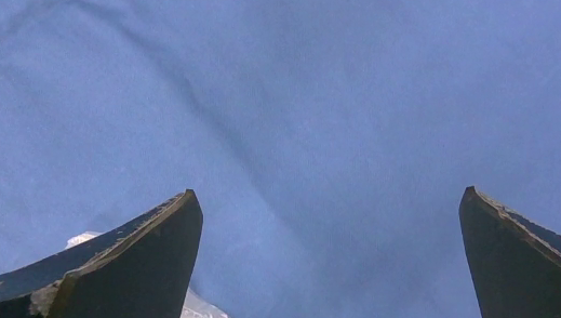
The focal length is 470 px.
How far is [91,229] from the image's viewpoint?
0.833 ft

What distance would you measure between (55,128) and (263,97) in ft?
0.35

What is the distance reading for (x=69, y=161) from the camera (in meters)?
0.25

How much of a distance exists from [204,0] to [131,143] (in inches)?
3.42

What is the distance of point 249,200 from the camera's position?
26.0 centimetres

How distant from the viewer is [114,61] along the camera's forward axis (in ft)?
0.84

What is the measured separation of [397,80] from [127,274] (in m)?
0.21

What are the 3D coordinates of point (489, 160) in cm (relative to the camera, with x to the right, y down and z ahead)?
(12.6, 0.1, 27.0)

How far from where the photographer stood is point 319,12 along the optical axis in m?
0.27

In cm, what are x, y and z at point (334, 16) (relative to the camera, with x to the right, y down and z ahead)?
(3.2, -8.2, 26.6)

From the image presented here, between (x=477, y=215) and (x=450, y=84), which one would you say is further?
(x=450, y=84)

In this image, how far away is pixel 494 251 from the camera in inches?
4.46

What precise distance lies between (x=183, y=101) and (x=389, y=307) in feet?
0.54

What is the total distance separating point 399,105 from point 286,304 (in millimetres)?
130

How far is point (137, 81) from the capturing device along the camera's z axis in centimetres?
25.7

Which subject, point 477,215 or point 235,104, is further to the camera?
point 235,104

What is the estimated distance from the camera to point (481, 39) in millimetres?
272

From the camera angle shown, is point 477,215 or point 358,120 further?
point 358,120

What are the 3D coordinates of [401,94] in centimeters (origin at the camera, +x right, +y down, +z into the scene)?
(7.1, -3.8, 26.8)

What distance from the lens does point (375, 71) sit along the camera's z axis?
267 millimetres

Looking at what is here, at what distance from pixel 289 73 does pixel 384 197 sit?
0.09m
